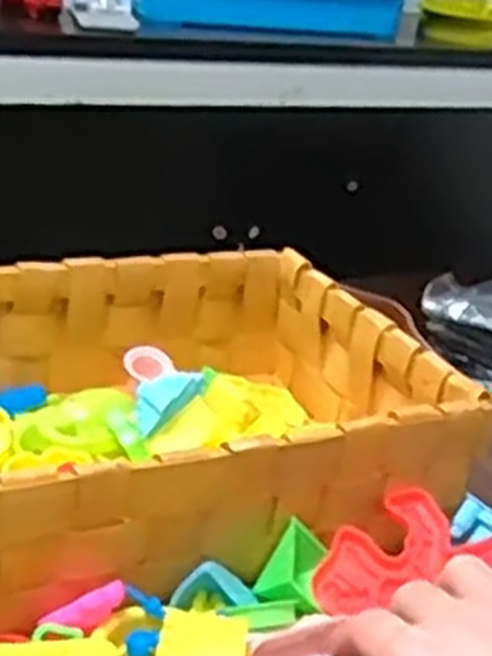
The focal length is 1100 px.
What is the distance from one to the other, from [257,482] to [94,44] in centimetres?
81.9

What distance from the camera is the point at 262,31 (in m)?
1.356

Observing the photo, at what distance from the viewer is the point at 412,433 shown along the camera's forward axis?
22.10 inches

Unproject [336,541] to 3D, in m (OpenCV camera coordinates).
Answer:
(0.046, 0.109, 0.555)

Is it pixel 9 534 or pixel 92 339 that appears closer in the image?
pixel 9 534

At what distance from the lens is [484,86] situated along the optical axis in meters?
1.443

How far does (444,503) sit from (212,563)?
0.136 m

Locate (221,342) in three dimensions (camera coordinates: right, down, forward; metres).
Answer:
(-0.018, 0.010, 0.774)

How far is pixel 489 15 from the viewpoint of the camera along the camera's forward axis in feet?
4.789

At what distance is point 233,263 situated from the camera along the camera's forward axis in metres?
0.744

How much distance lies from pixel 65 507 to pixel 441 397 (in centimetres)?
23.3

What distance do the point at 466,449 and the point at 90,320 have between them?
0.259 meters

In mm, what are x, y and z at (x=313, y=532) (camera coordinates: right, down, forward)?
(35, 104, 559)

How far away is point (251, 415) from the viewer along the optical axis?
679 mm

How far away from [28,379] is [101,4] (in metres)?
0.669

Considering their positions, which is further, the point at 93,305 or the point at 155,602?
the point at 93,305

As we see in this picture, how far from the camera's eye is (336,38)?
4.568 ft

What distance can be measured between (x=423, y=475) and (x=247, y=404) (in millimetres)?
140

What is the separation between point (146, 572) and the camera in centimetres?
52.1

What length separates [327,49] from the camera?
54.52 inches
